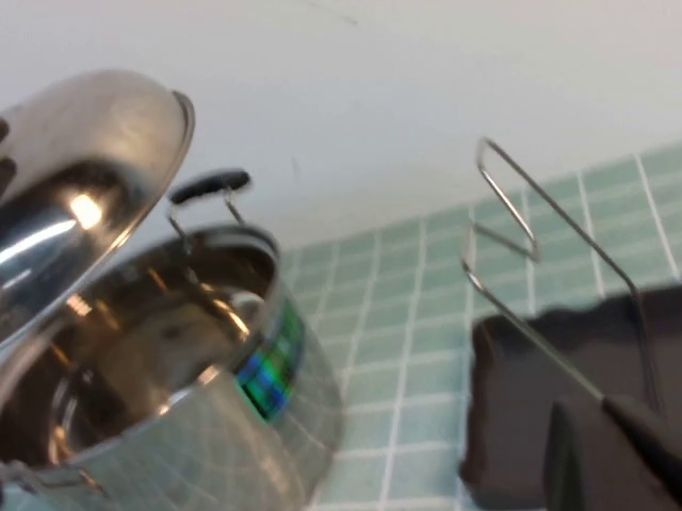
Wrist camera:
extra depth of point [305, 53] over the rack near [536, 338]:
120 millimetres
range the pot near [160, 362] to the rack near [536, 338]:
303 millimetres
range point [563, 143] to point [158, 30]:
382 millimetres
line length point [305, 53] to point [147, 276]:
241 millimetres
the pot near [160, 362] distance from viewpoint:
544 millimetres
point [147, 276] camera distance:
528 millimetres
